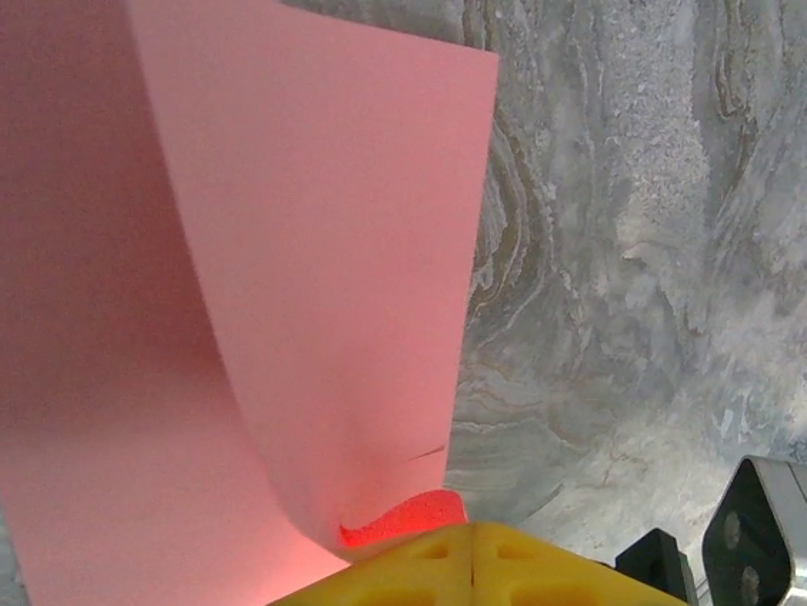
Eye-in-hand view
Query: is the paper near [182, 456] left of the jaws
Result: yes
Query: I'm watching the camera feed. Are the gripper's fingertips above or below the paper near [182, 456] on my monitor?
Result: below
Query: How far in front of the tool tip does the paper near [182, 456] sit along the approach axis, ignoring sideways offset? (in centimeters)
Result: approximately 1.6 centimeters
